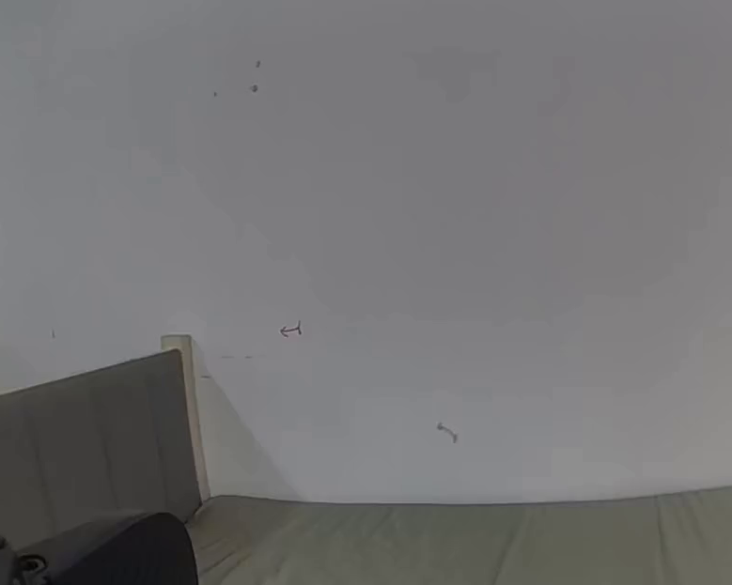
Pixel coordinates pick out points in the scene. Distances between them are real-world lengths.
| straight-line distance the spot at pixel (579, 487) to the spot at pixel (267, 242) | 864 mm |
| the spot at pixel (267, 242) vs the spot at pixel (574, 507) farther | the spot at pixel (267, 242) |
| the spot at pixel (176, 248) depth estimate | 1228 mm |
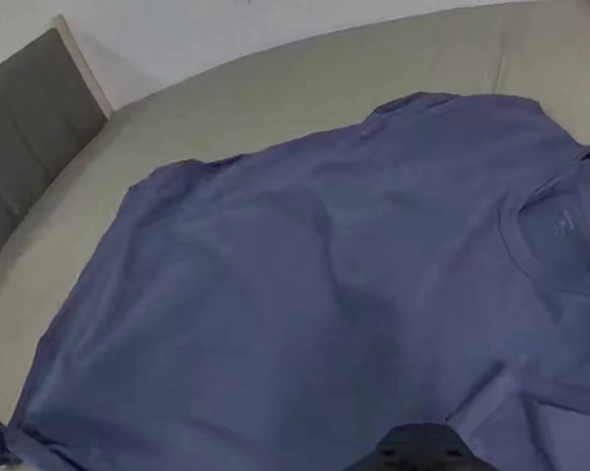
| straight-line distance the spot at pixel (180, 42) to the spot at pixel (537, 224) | 1116 mm |
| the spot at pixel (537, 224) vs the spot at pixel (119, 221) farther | the spot at pixel (119, 221) |
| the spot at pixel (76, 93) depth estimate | 1163 mm |
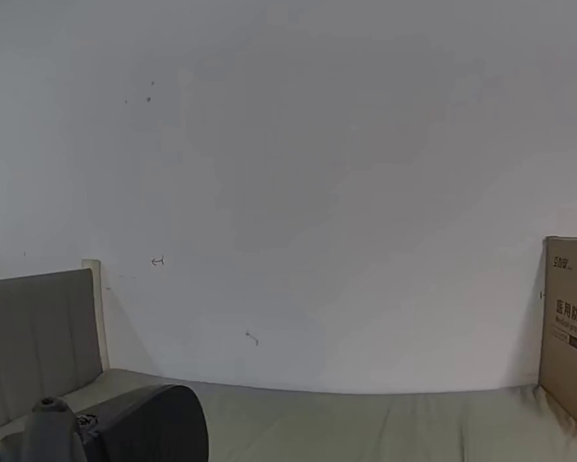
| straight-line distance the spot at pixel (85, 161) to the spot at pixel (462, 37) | 1405 mm |
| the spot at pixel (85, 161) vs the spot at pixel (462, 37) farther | the spot at pixel (85, 161) |
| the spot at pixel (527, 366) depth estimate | 981 mm |
